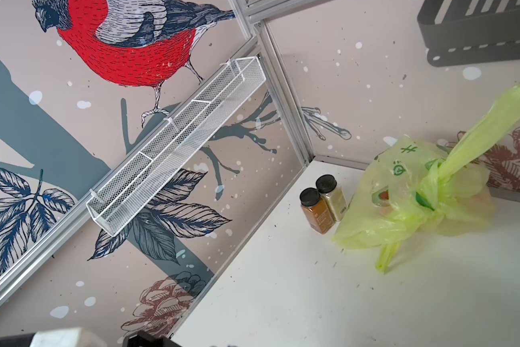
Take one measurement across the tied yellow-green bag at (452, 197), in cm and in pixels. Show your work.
Real size ~ 14.8 cm
Edges: (427, 142), (468, 231)
Size in the image = sqrt((468 - 427)**2 + (231 - 142)**2) = 98 px
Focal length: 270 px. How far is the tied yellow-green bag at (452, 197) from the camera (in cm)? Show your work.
Depth = focal length * real size / size in the image = 270 * 14.8 / 98 = 40.8 cm
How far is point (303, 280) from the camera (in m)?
0.598
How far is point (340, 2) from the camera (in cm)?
50.4
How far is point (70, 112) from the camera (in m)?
0.508
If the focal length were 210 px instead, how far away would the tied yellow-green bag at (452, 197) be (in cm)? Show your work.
Depth = focal length * real size / size in the image = 210 * 14.8 / 98 = 31.7 cm
